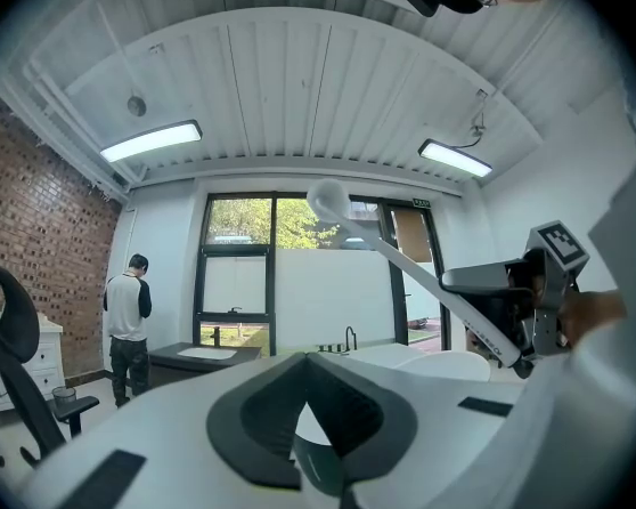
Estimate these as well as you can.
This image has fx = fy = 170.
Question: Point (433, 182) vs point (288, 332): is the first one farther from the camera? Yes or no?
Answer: yes

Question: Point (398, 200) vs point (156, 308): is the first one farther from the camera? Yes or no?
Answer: yes

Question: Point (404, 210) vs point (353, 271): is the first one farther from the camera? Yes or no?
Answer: yes

